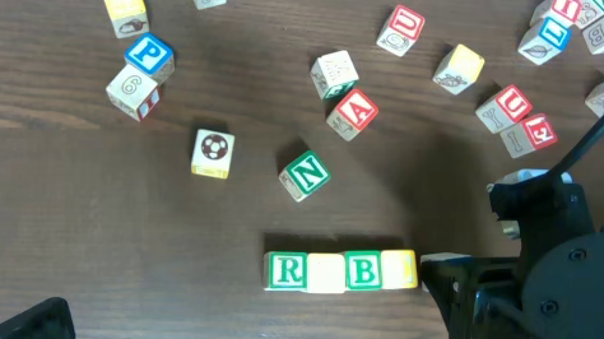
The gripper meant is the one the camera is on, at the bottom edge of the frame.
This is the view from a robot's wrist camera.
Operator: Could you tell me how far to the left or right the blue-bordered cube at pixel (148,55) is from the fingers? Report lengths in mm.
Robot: It's 99 millimeters to the left.
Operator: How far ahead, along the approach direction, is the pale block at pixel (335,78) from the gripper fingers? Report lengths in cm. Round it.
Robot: 29 centimeters along the approach axis.
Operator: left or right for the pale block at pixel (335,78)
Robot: Right.
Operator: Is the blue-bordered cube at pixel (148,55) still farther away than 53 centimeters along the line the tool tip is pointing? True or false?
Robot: False.
